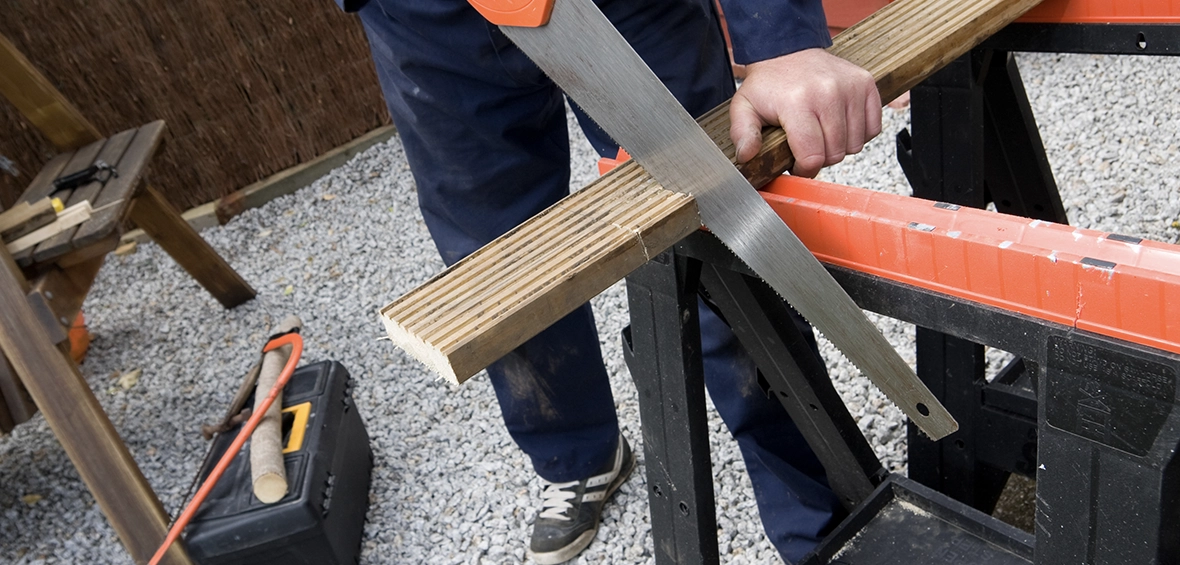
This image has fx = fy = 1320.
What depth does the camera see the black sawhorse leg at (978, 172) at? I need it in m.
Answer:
1.52 metres
